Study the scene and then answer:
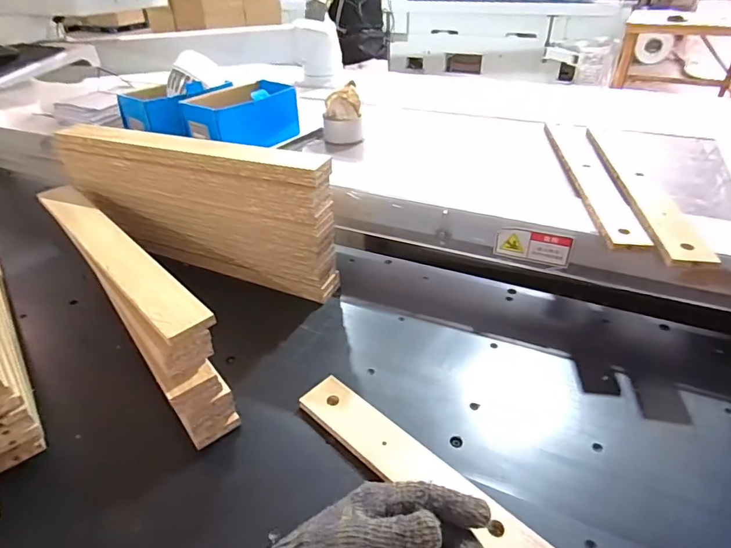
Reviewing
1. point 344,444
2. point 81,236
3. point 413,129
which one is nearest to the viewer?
point 344,444

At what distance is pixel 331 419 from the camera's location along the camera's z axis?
1.652ft

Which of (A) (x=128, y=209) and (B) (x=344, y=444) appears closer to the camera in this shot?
(B) (x=344, y=444)

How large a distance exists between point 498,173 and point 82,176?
2.451ft

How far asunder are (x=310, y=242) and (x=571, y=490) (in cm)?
41.7

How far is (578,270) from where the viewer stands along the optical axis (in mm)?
631

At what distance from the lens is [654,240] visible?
55.8 cm

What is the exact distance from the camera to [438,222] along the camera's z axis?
2.245 feet

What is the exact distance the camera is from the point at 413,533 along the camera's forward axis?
306 mm

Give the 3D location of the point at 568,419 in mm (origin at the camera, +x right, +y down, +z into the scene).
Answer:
(229, 164, 511)

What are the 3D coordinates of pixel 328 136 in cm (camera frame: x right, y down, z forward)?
(-7.2, -27.3, 89.9)

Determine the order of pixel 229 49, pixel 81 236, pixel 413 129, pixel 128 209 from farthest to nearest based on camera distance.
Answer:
1. pixel 229 49
2. pixel 413 129
3. pixel 128 209
4. pixel 81 236

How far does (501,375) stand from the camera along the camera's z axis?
0.565 m

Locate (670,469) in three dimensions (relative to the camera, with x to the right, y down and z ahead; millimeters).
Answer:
(309, 198, 459)

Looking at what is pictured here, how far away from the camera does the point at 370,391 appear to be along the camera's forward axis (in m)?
0.539

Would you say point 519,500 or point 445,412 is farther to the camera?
point 445,412

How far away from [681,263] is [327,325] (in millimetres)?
442

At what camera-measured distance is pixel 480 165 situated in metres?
0.896

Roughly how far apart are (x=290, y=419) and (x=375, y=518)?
203 mm

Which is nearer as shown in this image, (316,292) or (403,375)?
(403,375)

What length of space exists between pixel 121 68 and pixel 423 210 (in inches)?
43.34

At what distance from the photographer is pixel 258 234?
0.675 m

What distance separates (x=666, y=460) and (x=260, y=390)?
44.2cm
